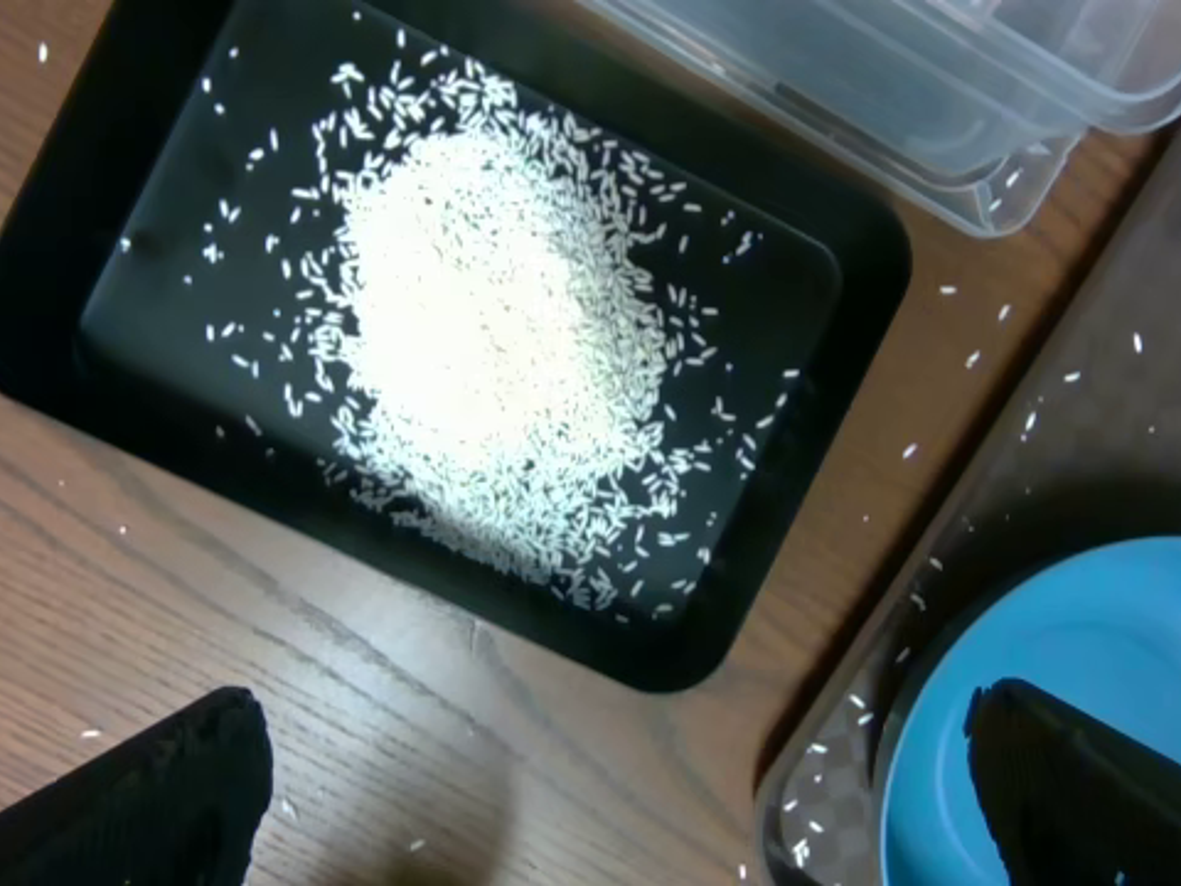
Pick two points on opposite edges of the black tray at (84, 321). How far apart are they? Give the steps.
Actual size ~ 27.8 cm
Opposite edges: (64, 106), (820, 459)
Size in pixels = sqrt((820 - 64)**2 + (459 - 106)**2) = 834 px
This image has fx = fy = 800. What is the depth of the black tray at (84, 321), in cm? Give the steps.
Distance from the camera = focal length * actual size / size in pixels = 800 * 27.8 / 834 = 26.7 cm
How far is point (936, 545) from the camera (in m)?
0.314
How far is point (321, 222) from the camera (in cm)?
29.2
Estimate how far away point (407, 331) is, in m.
0.296
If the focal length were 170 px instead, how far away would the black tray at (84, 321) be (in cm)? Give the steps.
Distance from the camera = focal length * actual size / size in pixels = 170 * 27.8 / 834 = 5.7 cm
